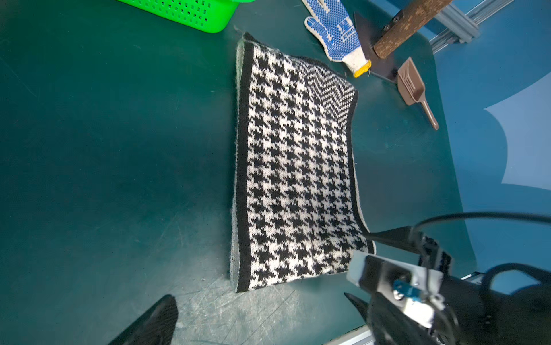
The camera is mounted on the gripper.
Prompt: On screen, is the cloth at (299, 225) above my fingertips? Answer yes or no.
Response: Yes.

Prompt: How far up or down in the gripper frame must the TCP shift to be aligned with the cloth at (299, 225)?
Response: The up/down offset of the cloth at (299, 225) from the tool axis, in the end effector's frame, is 93 mm down.

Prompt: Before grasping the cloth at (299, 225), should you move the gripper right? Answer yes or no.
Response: yes

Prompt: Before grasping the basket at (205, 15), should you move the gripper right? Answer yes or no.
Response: no

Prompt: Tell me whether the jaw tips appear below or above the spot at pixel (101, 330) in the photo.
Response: The jaw tips appear above the spot at pixel (101, 330) in the photo.

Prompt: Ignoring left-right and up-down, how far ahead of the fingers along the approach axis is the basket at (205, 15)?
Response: The approach-axis offset between the TCP and the basket at (205, 15) is 249 mm.

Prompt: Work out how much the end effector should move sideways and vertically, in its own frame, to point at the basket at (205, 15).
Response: The in-plane displacement from the gripper axis to the basket at (205, 15) amounts to 85 mm to the left and 157 mm up.

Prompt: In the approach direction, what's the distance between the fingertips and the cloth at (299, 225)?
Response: Along the tool axis, the cloth at (299, 225) sits beyond the tool tip by 166 mm.

